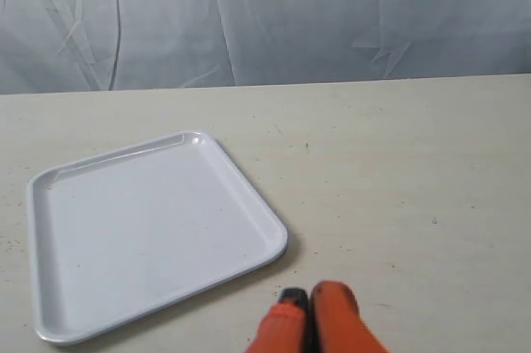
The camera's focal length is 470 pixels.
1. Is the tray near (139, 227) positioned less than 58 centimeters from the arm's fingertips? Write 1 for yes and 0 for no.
1
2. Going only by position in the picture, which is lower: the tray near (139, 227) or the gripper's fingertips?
the gripper's fingertips
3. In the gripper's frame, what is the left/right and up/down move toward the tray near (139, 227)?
left by 14.5 centimeters, down by 9.9 centimeters
